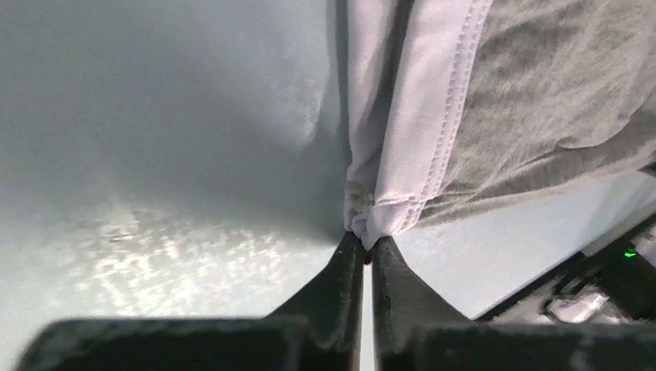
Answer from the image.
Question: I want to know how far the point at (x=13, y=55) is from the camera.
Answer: The point at (x=13, y=55) sits about 0.069m away.

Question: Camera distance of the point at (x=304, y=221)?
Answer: 0.134m or so.

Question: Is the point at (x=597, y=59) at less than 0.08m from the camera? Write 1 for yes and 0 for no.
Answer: 0

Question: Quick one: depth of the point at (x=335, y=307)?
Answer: Depth: 0.085m.

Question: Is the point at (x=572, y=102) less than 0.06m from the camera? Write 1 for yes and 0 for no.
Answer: 0

